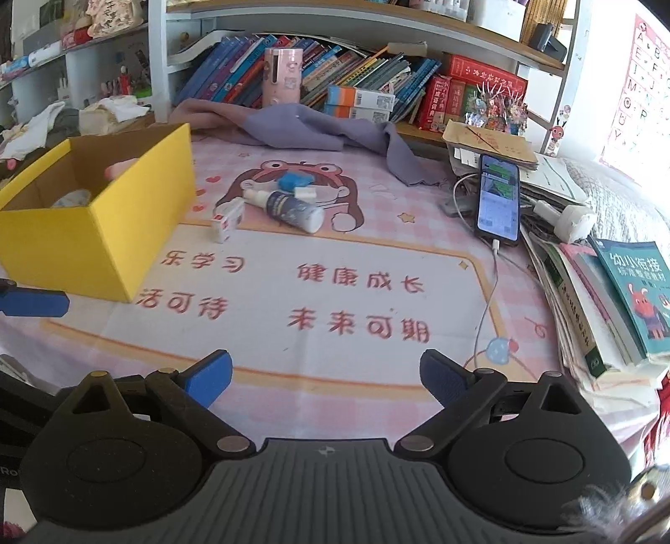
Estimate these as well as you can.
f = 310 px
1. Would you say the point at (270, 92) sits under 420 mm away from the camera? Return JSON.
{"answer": false}
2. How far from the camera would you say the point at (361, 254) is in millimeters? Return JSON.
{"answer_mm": 371}
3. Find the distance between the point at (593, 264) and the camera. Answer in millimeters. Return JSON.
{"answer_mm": 310}
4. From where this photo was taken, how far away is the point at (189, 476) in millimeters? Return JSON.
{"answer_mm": 43}
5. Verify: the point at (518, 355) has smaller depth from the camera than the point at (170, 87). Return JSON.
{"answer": true}
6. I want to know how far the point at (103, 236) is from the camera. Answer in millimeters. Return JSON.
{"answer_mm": 222}
